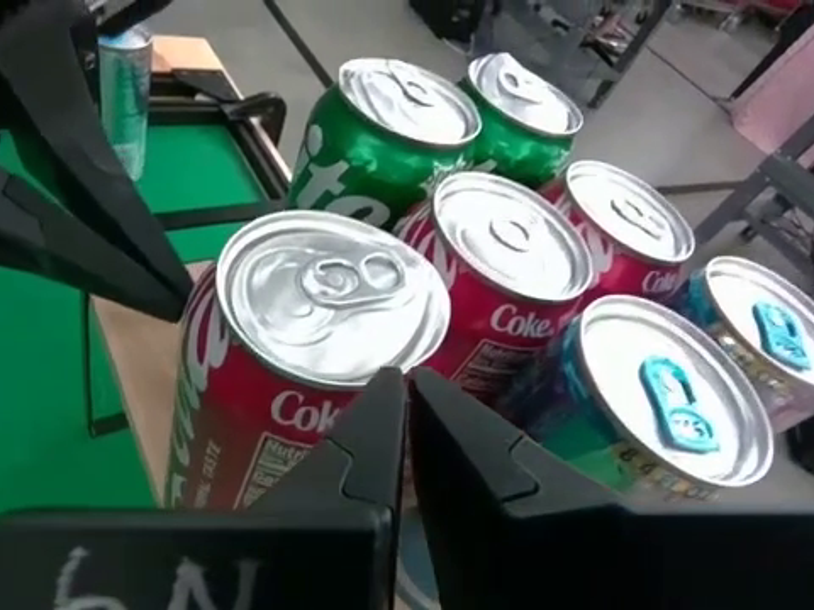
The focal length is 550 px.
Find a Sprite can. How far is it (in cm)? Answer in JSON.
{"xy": [394, 119], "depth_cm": 18.5}
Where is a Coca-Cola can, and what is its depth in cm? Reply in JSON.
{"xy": [319, 299], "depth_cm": 12.0}
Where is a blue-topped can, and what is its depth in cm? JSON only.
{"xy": [763, 321], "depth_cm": 16.0}
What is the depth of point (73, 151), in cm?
13.5
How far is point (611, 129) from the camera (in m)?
3.07
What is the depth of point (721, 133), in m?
3.62
